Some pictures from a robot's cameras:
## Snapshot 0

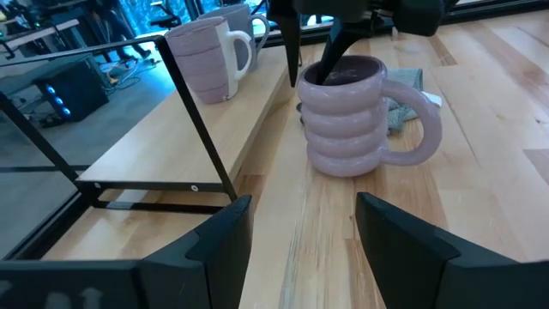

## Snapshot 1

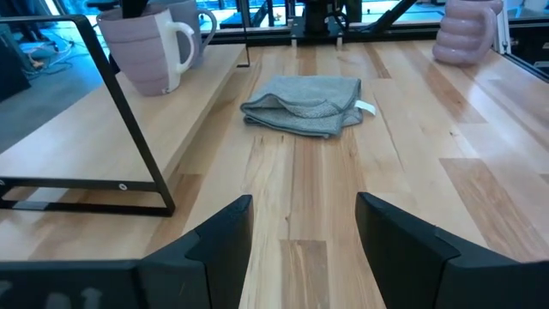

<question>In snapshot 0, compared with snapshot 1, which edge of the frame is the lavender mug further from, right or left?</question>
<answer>left</answer>
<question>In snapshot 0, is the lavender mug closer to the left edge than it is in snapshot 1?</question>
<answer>no</answer>
